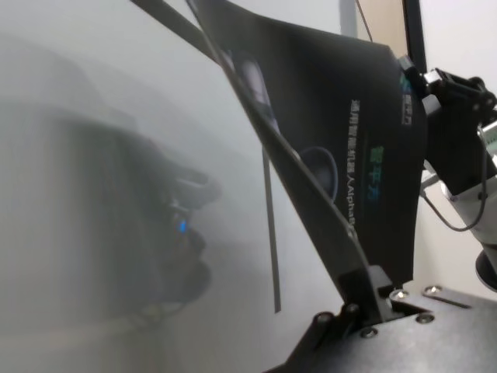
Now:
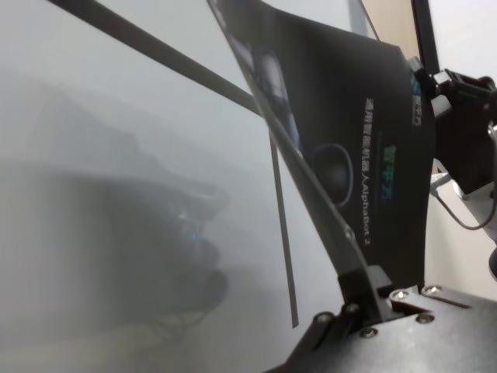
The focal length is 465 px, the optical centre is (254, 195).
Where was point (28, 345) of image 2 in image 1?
out of view
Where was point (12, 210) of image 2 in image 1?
out of view
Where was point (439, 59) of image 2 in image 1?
[427, 57]
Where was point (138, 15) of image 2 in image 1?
out of view
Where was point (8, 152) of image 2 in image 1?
out of view
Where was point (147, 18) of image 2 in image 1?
out of view
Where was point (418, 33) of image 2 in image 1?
[407, 30]
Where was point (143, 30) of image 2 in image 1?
out of view
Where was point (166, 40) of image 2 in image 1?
out of view
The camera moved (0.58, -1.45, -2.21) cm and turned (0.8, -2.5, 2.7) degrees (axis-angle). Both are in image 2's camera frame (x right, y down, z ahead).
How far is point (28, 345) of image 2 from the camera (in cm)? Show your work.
In image 1: out of view, so can't triangulate
Estimated depth ≈ 19.0 cm
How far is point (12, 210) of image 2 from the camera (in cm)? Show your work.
In image 1: out of view, so can't triangulate
Estimated depth ≈ 19.2 cm
